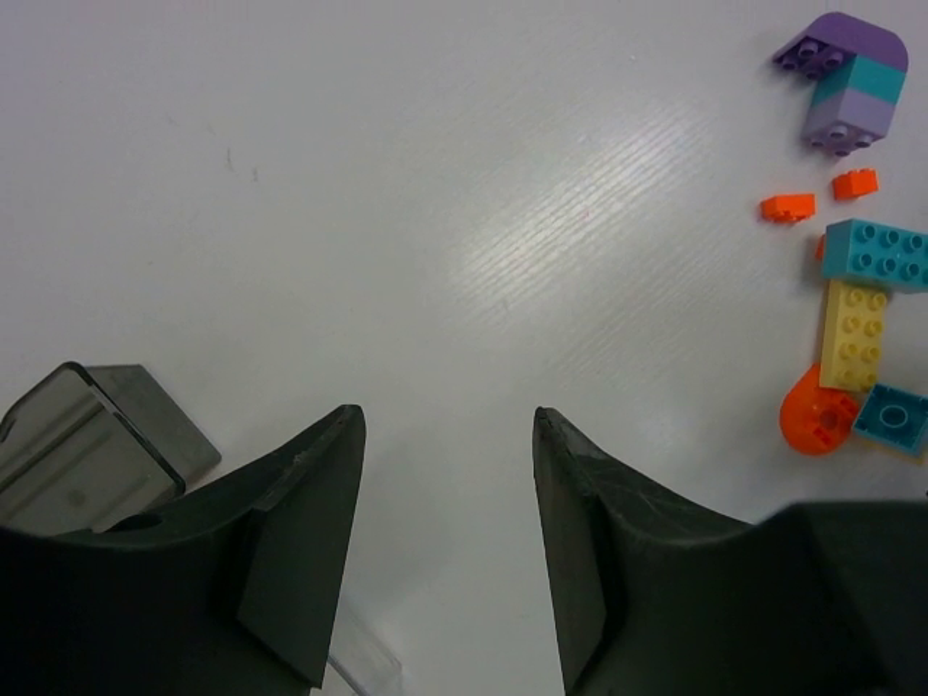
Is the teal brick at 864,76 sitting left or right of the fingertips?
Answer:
right
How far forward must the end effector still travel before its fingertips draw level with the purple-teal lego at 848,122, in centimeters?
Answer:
21.6 cm
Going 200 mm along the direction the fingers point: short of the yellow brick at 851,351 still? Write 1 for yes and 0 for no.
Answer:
0
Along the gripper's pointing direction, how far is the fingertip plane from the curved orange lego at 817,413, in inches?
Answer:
4.1 in
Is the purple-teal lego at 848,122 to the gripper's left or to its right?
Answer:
right
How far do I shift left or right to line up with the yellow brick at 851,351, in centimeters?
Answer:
right by 23.3 cm
